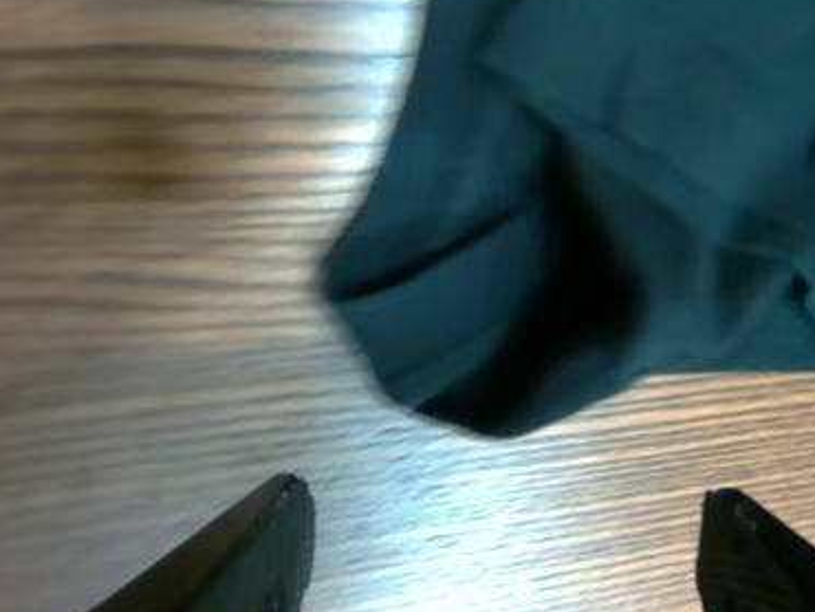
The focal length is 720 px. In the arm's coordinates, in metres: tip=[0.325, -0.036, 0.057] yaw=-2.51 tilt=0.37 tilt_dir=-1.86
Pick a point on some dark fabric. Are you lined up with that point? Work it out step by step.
Dark fabric: at (805, 137)
Where the gripper would land: (418, 343)
Error right in the image ≈ 0.095 m
Error up in the image ≈ 0.044 m
Image right, in the arm's axes = (cos(yaw), sin(yaw)) = (cos(-2.51), sin(-2.51)) = (-0.807, -0.590)
Image up, in the arm's axes = (-sin(yaw), cos(yaw)) = (0.590, -0.807)
Move = error right × image right + error up × image up = 0.095 × (-0.807, -0.590) + 0.044 × (0.590, -0.807) = (-0.051, -0.092) m
Goal = tip + move = (0.325, -0.036) + (-0.051, -0.092) = (0.274, -0.128) m
Distance to move = √((-0.051)² + (-0.092)²) = 0.105 m
Lined up (within 0.02 m)? 0.105 ≥ 0.02, so no
